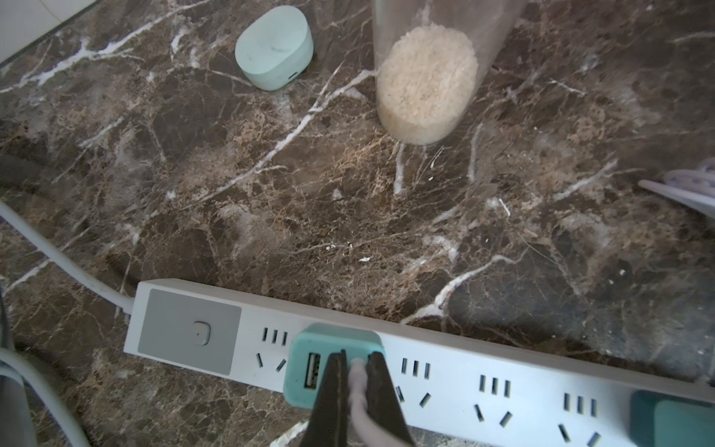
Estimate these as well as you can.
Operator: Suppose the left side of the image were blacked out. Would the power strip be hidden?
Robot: no
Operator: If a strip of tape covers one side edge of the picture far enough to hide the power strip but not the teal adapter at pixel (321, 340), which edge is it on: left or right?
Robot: right
